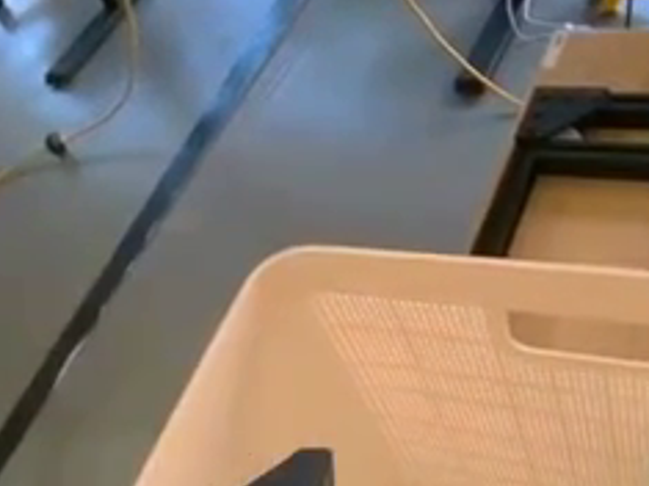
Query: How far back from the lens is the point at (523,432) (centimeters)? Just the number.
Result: 43.4
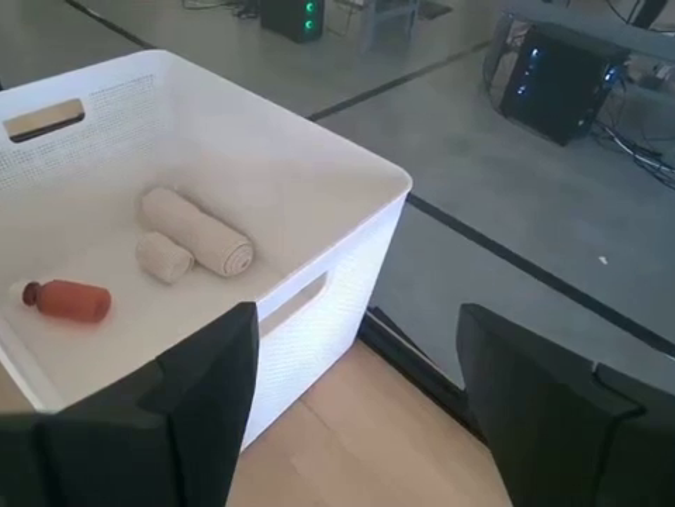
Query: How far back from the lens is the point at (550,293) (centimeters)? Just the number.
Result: 174.8
